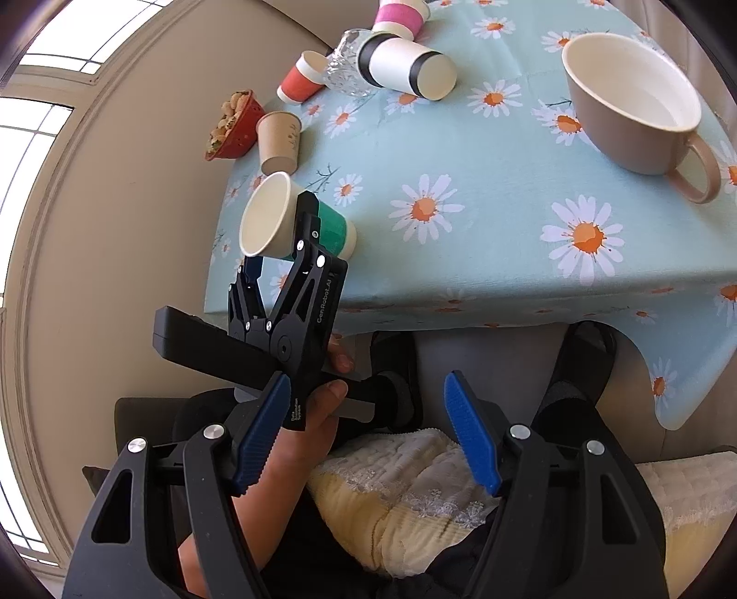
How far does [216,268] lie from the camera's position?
1.605 ft

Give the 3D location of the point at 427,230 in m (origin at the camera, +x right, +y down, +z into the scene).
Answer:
(0.050, -0.061, 0.218)

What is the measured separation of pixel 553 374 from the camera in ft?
1.412

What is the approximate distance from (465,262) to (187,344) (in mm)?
188

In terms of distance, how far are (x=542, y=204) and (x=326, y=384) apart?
0.206m

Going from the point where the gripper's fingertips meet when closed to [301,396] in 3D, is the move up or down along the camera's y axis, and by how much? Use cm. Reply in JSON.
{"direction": "down", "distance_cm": 2.3}

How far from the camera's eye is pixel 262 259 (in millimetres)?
258

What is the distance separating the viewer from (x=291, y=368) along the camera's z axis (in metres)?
0.171

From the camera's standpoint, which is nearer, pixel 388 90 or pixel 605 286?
pixel 605 286

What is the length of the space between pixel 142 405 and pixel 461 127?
831 millimetres

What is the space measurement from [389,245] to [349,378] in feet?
0.411

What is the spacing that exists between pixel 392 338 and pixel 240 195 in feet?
1.511

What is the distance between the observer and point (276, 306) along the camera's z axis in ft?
0.632

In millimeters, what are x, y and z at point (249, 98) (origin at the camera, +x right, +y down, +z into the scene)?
(-231, -414, 419)

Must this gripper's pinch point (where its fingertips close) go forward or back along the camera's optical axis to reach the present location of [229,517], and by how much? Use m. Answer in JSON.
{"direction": "back", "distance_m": 0.085}

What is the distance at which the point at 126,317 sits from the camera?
55.2 cm

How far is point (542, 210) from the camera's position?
16.0cm

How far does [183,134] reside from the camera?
65.1cm

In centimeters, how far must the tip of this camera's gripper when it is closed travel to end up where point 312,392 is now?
7.9

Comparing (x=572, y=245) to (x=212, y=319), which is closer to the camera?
(x=572, y=245)

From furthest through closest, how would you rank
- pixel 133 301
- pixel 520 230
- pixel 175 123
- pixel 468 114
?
pixel 175 123, pixel 133 301, pixel 468 114, pixel 520 230

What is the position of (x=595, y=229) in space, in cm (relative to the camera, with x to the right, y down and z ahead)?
(15.0, -5.0, 13.4)

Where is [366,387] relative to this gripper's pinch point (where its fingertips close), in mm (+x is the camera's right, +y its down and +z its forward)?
(1, 45, 146)

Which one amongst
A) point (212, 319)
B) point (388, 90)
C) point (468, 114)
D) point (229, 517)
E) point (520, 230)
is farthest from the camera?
point (212, 319)

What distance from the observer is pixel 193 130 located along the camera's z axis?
26.73 inches

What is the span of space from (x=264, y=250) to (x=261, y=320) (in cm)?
5.3

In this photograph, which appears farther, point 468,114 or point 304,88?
point 304,88
